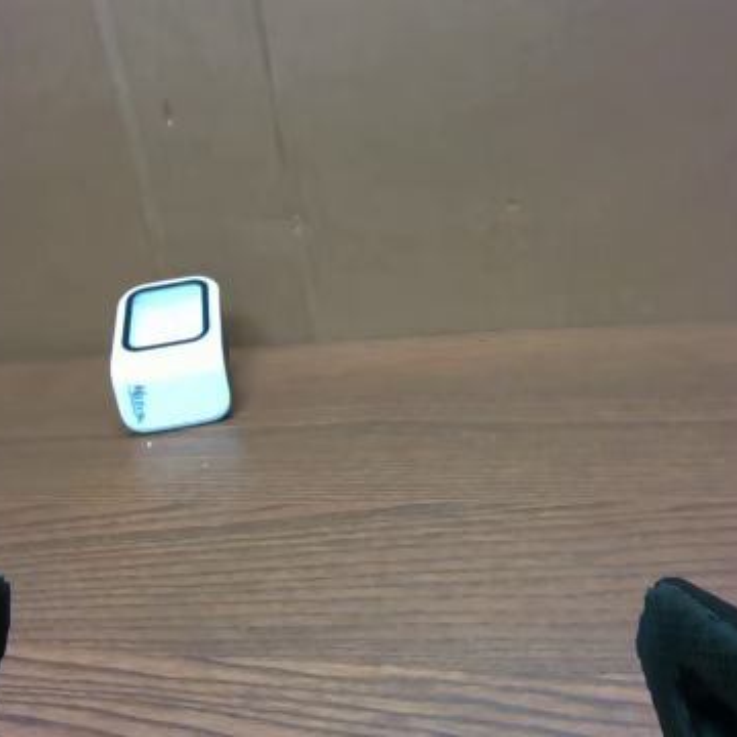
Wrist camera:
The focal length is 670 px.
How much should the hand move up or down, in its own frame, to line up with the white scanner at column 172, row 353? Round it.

Down 13 cm

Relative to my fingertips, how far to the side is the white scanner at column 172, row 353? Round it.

Left 12 cm

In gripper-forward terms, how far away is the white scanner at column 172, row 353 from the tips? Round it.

39 cm

